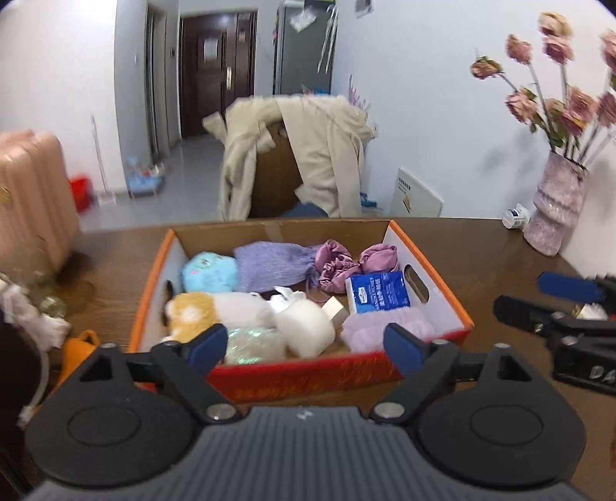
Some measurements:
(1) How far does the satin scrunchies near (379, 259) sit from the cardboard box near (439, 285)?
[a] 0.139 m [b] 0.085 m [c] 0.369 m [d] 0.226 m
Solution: b
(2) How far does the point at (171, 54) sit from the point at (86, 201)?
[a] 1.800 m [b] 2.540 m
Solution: b
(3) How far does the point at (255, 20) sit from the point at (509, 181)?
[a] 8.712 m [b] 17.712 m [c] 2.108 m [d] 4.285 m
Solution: d
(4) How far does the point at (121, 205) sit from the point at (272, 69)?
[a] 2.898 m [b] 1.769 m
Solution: a
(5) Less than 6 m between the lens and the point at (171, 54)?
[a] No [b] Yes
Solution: b
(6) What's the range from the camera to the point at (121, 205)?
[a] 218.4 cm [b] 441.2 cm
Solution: a
